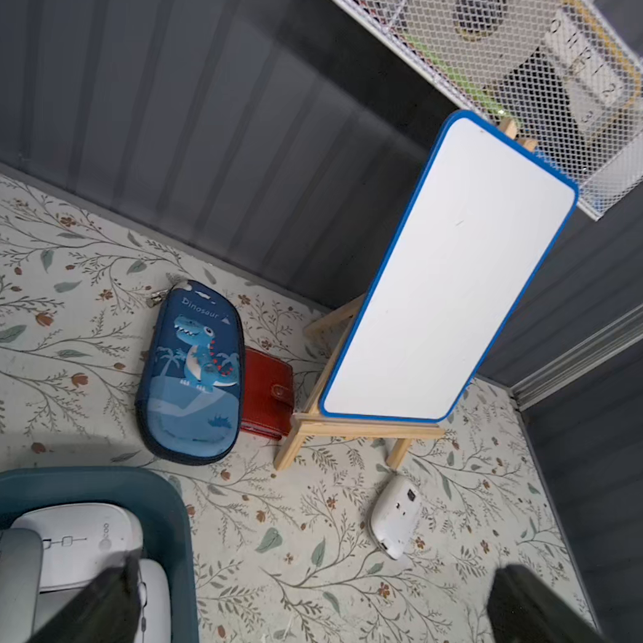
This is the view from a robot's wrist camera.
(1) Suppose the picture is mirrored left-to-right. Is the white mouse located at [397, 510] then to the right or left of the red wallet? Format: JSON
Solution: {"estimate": "left"}
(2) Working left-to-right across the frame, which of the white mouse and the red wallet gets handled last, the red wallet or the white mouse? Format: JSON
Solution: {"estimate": "the white mouse"}
